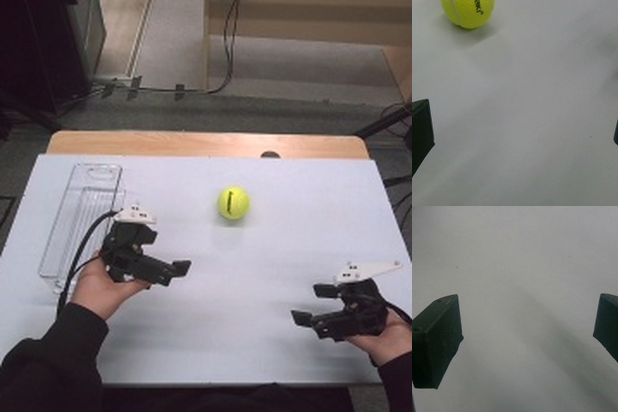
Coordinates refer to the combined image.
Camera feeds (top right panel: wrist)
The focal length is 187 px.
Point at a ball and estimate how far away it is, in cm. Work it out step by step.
Location: (468, 12)
Endpoints: (445, 14), (491, 14)
Size in the image = 491 − 445 = 46 px
Real size ≈ 5.5 cm
Distance from the camera = focal length × real size / size in the image = 187 × 5.5 / 46 = 22.4 cm
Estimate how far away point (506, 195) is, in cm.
17.1
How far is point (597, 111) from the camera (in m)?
0.243
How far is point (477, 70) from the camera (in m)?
0.228
